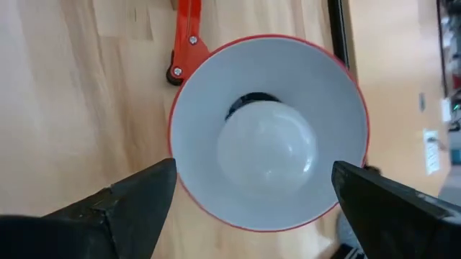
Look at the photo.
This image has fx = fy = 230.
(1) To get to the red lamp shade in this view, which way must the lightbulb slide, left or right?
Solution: Left
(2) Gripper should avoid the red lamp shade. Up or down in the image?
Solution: Down
